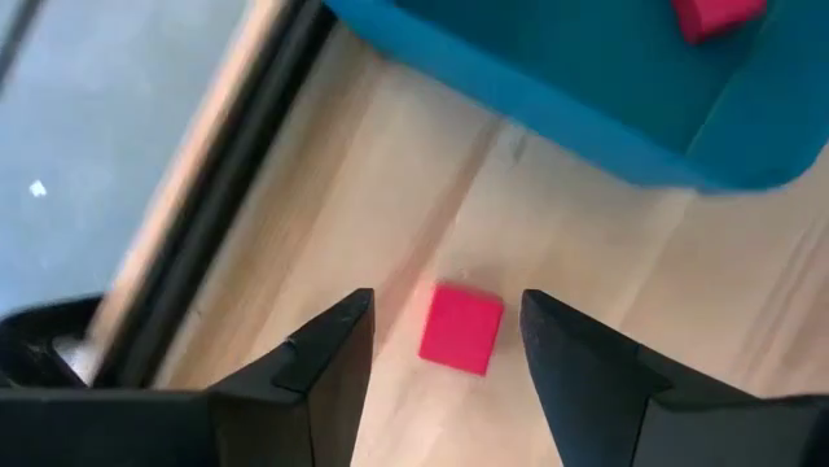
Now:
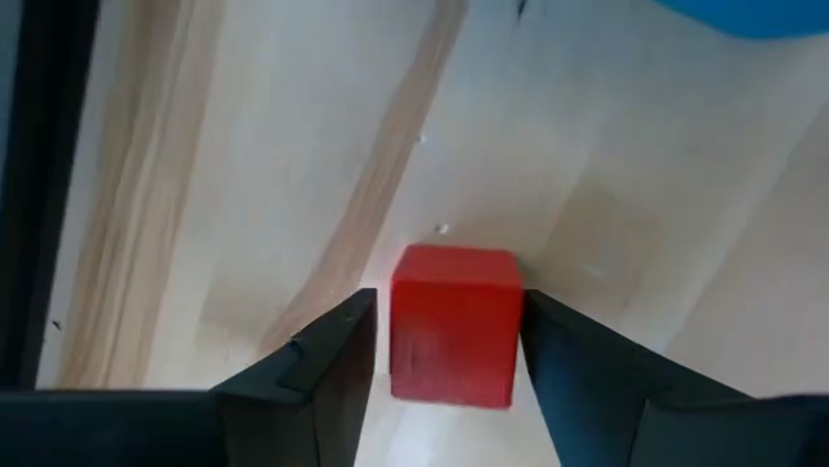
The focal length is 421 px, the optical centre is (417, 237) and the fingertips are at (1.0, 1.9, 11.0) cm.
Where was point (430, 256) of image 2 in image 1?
[456, 285]
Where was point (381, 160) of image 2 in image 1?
[431, 228]
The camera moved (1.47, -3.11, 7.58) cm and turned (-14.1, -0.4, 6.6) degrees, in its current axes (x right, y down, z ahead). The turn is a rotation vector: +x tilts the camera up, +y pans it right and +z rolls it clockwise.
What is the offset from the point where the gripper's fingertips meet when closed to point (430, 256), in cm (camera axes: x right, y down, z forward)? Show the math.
In image 1: (456, 285)
Lens distortion: small
With the camera's turn undone = (456, 285) rotated by (14.1, 0.4, -6.6) degrees = (458, 176)
Disparity in y = 176 - 256 = -80 px
Pixels from centre = 176 - 237 = -61 px
Depth = (focal length * move down - pixels from centre * move ahead) / disparity = (421 * (-3.11) - (-61) * 7.58) / (-80) = (-1309.31 - (-462.38)) / (-80) = -846.93 / (-80) = 10.6 cm
Right of the camera = (x - centre x) * depth / focal length = (430 - 417) * 10.6 / 421 = 0.3 cm
Down from the camera = (y - centre y) * depth / focal length = (256 - 237) * 10.6 / 421 = 0.5 cm
Offset = (right, down, depth) - fingertips = (0.3, 0.5, 10.6) - (1.0, 1.9, 11.0) = (-0.7, -1.4, -0.4) cm
Is that point where the fingertips would close? maybe
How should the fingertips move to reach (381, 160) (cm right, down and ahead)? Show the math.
In image 1: (431, 228)
Lens distortion: small
With the camera's turn undone = (431, 228) rotated by (14.1, 0.4, -6.6) degrees = (427, 120)
Disparity in x = 427 - 381 = 46 px
Pixels from centre = 427 - 417 = 10 px
Depth = (focal length * move right - pixels from centre * move ahead) / disparity = (421 * 1.47 - 10 * 7.58) / 46 = (618.87 - 75.8) / 46 = 543.07 / 46 = 11.8 cm
Right of the camera = (x - centre x) * depth / focal length = (381 - 417) * 11.8 / 421 = -1.0 cm
Down from the camera = (y - centre y) * depth / focal length = (160 - 237) * 11.8 / 421 = -2.2 cm
Offset = (right, down, depth) - fingertips = (-1.0, -2.2, 11.8) - (1.0, 1.9, 11.0) = (-2.0, -4.1, 0.8) cm
Is that point where the fingertips would close? no
